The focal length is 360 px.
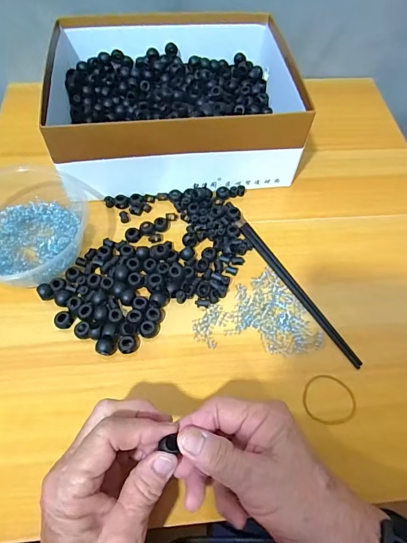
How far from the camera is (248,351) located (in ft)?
1.183

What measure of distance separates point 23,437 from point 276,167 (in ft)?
1.304

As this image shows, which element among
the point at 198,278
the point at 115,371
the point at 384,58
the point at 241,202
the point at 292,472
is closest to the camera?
the point at 292,472

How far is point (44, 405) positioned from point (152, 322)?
0.123 m

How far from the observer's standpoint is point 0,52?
1.718 feet

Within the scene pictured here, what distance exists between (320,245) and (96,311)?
0.878 ft

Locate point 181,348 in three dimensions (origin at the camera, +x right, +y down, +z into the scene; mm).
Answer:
(-22, 77, 360)

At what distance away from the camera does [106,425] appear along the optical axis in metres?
0.242

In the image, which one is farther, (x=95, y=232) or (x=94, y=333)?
(x=95, y=232)

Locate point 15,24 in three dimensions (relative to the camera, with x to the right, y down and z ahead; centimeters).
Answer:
(-25.9, -34.0, 49.6)

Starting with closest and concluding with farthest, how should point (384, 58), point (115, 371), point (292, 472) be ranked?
1. point (292, 472)
2. point (115, 371)
3. point (384, 58)

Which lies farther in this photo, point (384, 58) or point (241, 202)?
point (384, 58)

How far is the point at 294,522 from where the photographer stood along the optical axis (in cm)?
22.1

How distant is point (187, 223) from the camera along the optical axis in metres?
0.436

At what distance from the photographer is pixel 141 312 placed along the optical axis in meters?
0.366

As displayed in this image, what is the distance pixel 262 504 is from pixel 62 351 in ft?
0.747

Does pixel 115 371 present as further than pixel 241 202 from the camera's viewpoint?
No

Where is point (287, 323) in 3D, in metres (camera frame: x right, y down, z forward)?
(0.087, 0.054, 0.374)

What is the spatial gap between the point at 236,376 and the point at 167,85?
0.400m

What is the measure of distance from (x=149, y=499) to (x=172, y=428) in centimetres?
4.5

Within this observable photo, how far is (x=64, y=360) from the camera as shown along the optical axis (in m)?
0.351

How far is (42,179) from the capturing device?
0.477 meters

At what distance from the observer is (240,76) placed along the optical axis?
529 millimetres
